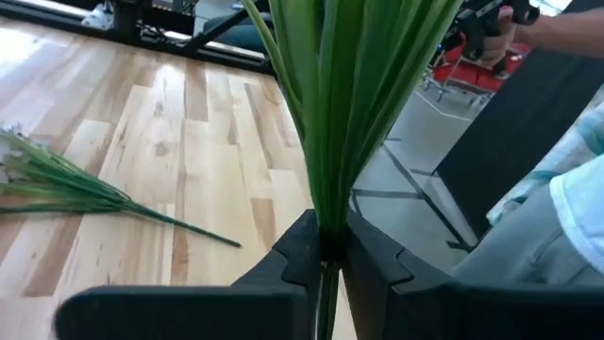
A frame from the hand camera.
I want to know how far the surface at 468,179 is from the surface at 529,112. A rough figure will do.
Answer:
The distance separating the surface at 468,179 and the surface at 529,112 is roughly 0.6 m.
what is the distance from camera to the surface at 468,179 minus the distance to the surface at 213,72
A rough figure will do.
Answer:
Subtracting the depth of the surface at 213,72 from that of the surface at 468,179 gives 1.5 m.
Give the depth of the surface at 529,112 relative to the camera. A rough figure will do.
Answer:
Seen from the camera, the surface at 529,112 lies at a depth of 1.8 m.
how far away is the surface at 413,156 from the camera in this shot
A rough figure will do.
Answer:
In camera coordinates, the surface at 413,156 has a depth of 2.9 m.
Find the distance between the surface at 413,176 and the camera. A rough figure will do.
Answer:
The surface at 413,176 has a depth from the camera of 2.6 m.
Of the surface at 332,71 and the surface at 190,142, which lies nearer to the camera?
Answer:
Of the surface at 332,71 and the surface at 190,142, the lower depth value goes to the surface at 332,71.
Taking depth into account, what's the distance between the surface at 213,72 and the surface at 332,71? A rough figure will do.
Answer:
The 3D distance between the surface at 213,72 and the surface at 332,71 comes to 0.7 m.
